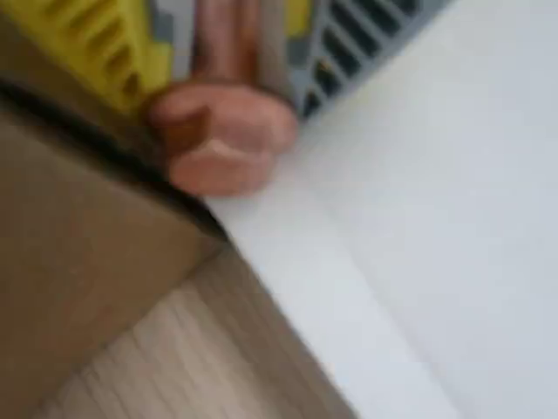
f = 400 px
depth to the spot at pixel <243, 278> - 0.12 m.
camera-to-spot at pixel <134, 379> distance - 0.12 m.
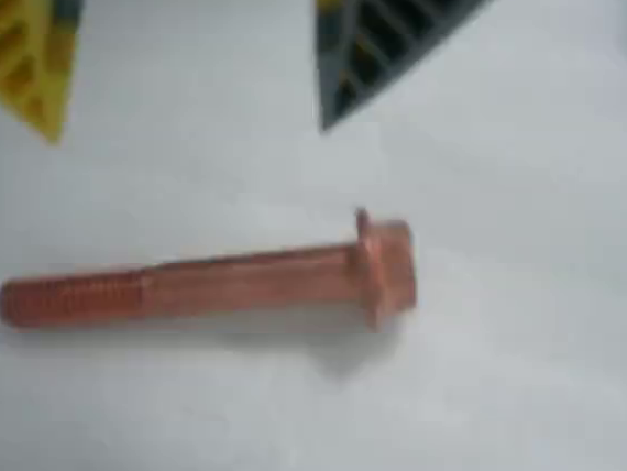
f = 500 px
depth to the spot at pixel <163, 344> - 0.22 m.
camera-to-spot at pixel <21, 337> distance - 0.22 m.
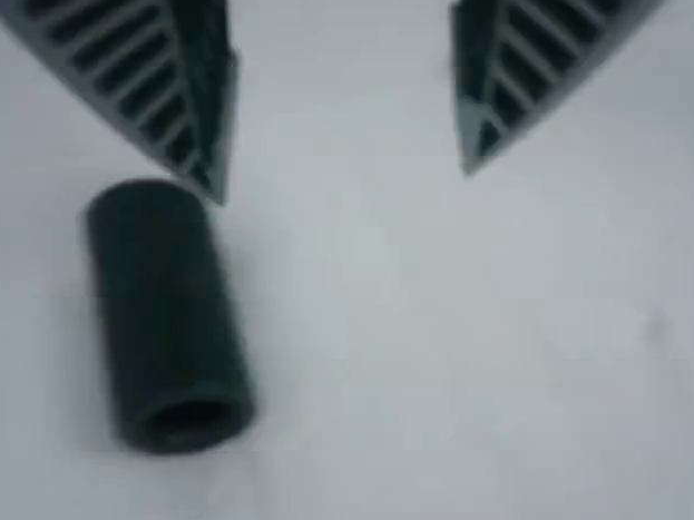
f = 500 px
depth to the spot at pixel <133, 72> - 0.07 m.
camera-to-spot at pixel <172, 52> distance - 0.07 m.
